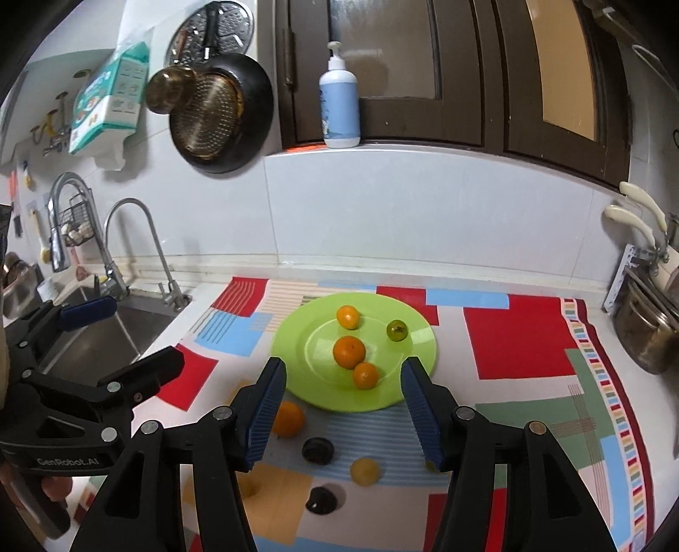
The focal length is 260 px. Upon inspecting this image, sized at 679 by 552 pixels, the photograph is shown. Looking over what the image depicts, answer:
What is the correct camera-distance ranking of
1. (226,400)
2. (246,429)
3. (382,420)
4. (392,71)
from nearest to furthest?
(246,429) → (382,420) → (226,400) → (392,71)

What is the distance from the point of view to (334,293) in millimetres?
449

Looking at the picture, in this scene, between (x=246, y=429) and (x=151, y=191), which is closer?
(x=246, y=429)

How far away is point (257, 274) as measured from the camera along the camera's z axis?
49.3cm

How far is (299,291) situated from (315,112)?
326 millimetres

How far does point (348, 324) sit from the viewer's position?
36.9cm

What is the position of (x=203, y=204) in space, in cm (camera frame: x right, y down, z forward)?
(-27.9, -17.5, 44.7)

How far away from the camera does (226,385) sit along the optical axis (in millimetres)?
300

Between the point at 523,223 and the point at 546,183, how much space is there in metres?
0.084

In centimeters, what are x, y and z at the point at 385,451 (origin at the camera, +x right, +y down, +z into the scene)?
(4.2, 16.0, 22.6)

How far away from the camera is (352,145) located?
364 mm

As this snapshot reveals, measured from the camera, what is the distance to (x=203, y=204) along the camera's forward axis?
0.446m

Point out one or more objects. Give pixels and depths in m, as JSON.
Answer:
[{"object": "patchwork mat", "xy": [522, 339], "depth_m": 0.331}, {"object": "yellow fruit", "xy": [364, 471], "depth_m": 0.191}]

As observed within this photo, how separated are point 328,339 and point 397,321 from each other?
100 mm

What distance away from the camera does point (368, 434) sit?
0.802 ft

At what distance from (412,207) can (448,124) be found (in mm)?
169

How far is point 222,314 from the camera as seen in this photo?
0.419m

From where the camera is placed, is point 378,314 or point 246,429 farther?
point 378,314
